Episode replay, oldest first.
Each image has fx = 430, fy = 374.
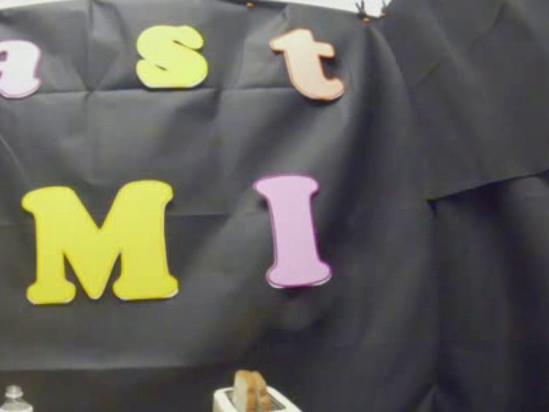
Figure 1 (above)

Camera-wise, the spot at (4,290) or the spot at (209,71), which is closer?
The spot at (4,290) sits closer.
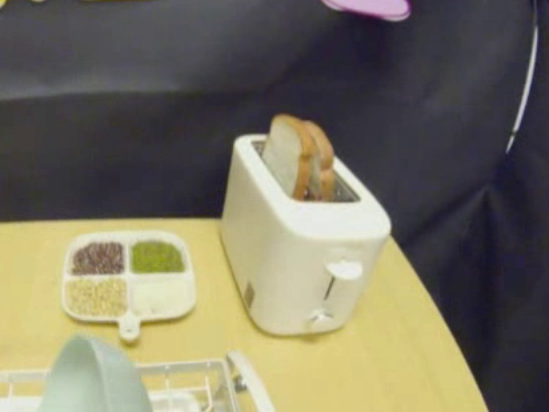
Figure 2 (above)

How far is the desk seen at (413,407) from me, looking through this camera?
I'd say 413 millimeters.
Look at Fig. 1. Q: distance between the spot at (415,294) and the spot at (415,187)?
It's about 331 millimeters.
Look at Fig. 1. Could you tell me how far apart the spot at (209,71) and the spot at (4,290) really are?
Just about 824 millimeters.
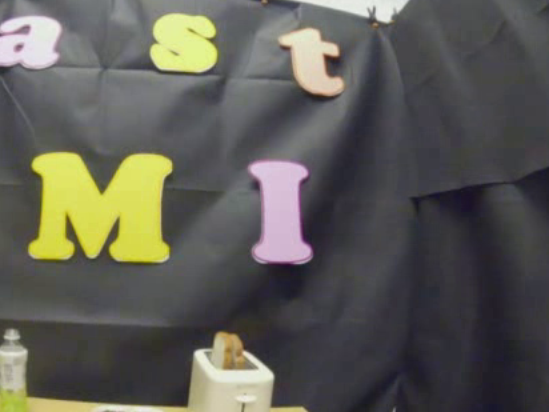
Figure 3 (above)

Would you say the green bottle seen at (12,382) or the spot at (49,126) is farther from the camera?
It's the spot at (49,126).
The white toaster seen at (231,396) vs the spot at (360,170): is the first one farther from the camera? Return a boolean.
false
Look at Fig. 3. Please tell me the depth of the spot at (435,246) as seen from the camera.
Depth: 1147 millimeters.
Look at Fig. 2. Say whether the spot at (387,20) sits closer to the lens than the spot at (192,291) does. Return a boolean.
false
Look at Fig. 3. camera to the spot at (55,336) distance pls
860 millimeters, roughly.
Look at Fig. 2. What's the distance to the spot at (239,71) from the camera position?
About 626 millimeters.
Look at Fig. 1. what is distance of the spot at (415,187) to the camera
About 1185 millimeters from the camera.
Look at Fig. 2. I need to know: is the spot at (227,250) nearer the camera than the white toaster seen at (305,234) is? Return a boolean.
false
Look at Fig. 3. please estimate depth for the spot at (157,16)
Depth: 1142 millimeters.
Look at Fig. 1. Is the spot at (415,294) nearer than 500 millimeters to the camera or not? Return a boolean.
false
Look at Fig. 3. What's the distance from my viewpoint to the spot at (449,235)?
1093 millimeters from the camera.
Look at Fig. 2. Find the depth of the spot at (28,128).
Around 549 millimeters.
